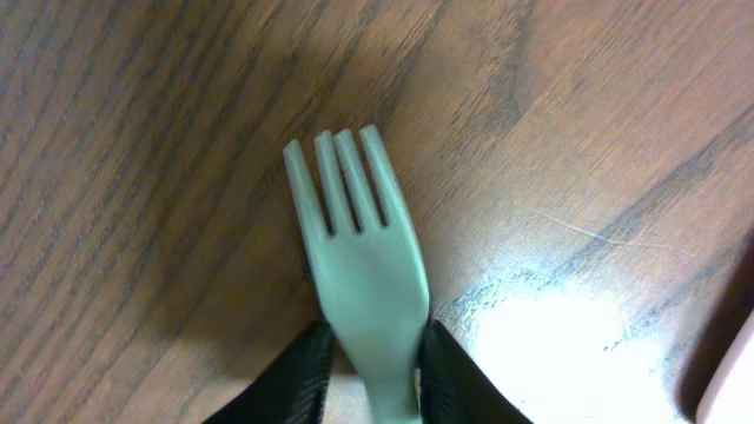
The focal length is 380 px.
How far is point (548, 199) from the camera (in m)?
0.09
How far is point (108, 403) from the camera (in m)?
0.10
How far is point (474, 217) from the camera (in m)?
0.09
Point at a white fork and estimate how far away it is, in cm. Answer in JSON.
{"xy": [368, 265], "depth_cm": 8.7}
